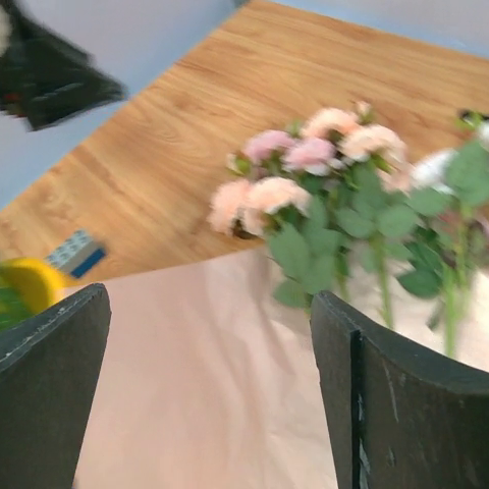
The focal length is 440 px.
to bring the pale pink wrapping paper located at [186, 306] to the vase located at [40, 282], closer to camera or farther from camera?
=> closer
Holding the gripper in place, would the pale pink wrapping paper located at [186, 306] need a rightward shift to come in line with it? Yes or no?
=> Yes.
Which lateral direction should the vase located at [40, 282] be displaced in so that it is horizontally centred in the frame, the camera remaining stationary?
=> right
